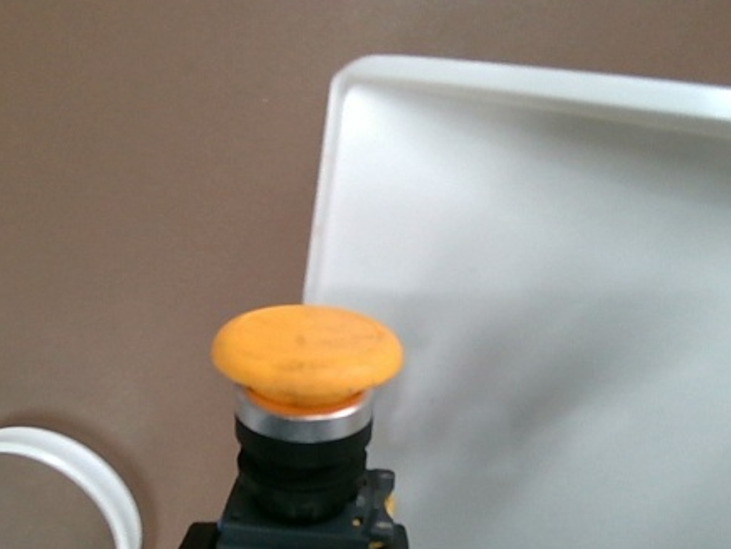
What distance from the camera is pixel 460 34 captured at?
36.4 centimetres

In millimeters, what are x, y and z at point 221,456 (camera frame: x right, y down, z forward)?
(-102, 128, 444)

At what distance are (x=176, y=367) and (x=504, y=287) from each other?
307 millimetres

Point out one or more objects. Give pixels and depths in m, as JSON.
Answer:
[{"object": "button", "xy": [305, 407], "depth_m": 0.127}]

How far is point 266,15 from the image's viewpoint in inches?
14.65

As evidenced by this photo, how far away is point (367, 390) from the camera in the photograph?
0.133 m

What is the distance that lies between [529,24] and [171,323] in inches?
11.01

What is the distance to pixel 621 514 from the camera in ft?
0.623

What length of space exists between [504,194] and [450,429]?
73 millimetres

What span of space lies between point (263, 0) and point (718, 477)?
12.72 inches

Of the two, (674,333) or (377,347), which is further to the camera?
(674,333)

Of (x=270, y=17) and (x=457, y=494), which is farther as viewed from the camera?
(x=270, y=17)

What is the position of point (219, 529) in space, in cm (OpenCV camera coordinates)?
(-3.1, 5.3, 13.1)

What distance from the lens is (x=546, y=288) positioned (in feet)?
0.579

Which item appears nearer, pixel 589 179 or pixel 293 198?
pixel 589 179

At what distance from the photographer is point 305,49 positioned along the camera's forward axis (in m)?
0.375

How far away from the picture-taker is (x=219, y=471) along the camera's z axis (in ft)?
1.469

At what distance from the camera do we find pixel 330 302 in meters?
0.185
